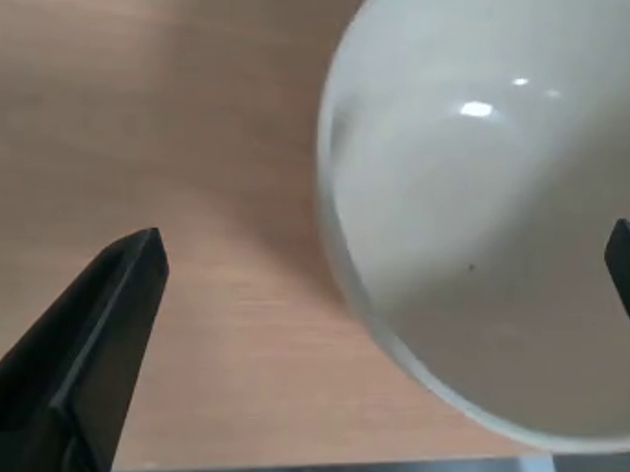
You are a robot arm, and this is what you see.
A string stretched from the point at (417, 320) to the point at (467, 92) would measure 0.090 m.
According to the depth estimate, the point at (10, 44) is 0.212 m from the camera.
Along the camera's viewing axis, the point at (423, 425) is 0.222 m out.
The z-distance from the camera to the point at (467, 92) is 0.230 m.
